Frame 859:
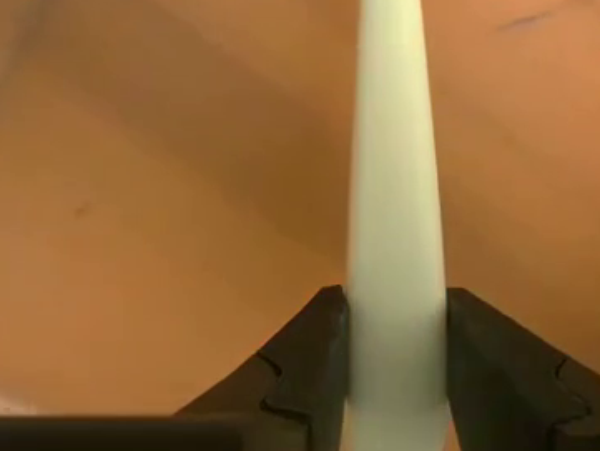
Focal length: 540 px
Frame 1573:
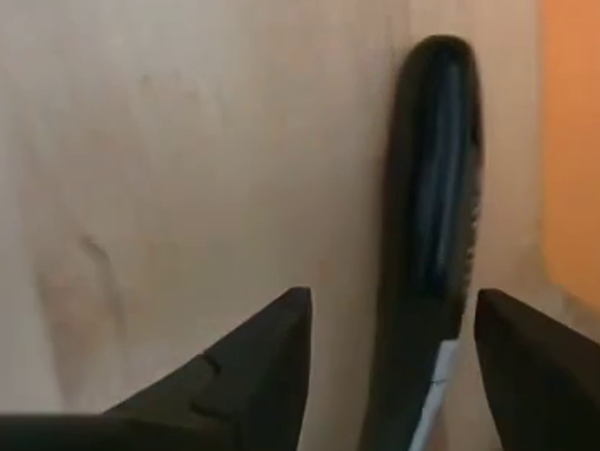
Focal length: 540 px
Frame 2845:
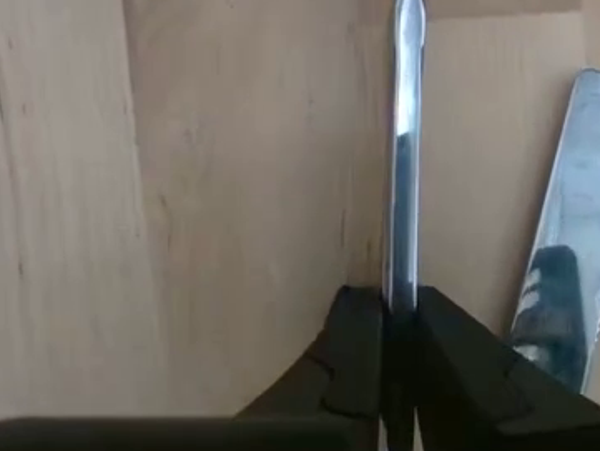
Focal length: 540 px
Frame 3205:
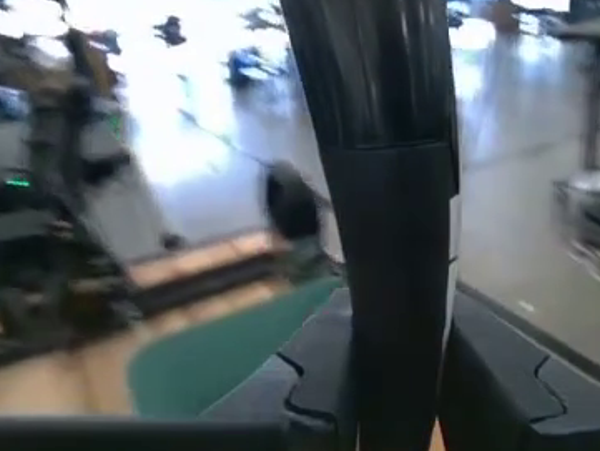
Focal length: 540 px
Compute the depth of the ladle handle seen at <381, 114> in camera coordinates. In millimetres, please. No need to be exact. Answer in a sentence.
The distance between the camera and the ladle handle seen at <381, 114> comes out to 68 mm.

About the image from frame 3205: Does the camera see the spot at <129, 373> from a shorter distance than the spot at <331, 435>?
no

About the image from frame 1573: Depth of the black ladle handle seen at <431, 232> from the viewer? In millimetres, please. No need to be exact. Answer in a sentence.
The distance between the camera and the black ladle handle seen at <431, 232> comes out to 117 mm.

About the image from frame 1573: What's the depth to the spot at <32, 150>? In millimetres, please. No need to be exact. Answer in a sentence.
Measured from the camera, the spot at <32, 150> is 114 mm away.

